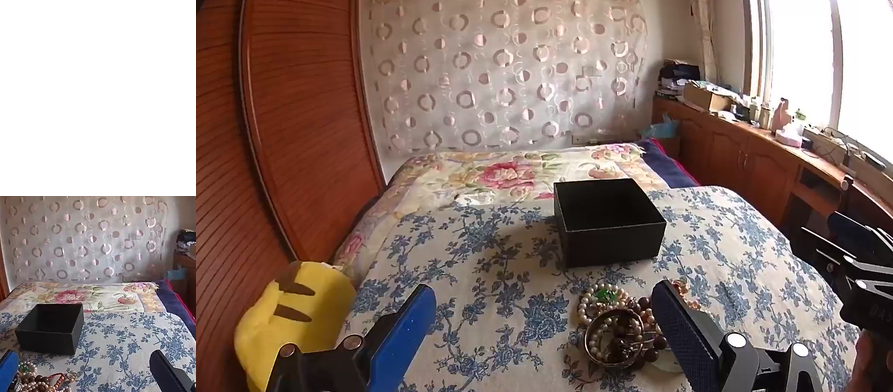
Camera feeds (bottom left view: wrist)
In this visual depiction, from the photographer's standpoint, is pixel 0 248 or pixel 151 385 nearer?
pixel 151 385

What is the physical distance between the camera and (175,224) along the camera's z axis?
1944 mm

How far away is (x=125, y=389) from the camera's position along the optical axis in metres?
0.230

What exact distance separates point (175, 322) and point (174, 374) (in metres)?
0.378

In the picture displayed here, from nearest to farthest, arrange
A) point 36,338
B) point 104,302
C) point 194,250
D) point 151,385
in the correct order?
point 151,385
point 36,338
point 104,302
point 194,250

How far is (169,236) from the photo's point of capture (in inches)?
78.85

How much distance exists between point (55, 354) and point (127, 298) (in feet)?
3.259

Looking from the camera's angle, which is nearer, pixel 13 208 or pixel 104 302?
pixel 104 302

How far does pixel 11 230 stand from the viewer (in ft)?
6.494

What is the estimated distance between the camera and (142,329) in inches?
15.27

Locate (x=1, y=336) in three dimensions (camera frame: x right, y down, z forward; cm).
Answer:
(-26.0, 11.2, 36.7)

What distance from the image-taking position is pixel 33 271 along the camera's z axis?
7.303 ft

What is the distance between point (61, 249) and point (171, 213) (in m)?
1.636

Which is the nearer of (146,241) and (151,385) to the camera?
(151,385)

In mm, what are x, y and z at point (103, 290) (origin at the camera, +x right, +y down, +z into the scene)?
(49, -33, 1408)

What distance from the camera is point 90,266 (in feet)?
7.239

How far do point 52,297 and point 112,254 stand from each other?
115.0 centimetres

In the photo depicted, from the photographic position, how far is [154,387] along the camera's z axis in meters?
0.228

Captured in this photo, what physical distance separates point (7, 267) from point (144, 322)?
7.807ft

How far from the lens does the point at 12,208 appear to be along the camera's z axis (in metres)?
1.852

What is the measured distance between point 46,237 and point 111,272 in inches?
40.29

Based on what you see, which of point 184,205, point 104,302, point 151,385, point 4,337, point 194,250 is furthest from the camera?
point 184,205

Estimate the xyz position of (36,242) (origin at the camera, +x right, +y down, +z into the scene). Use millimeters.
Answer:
(-846, -744, 2067)
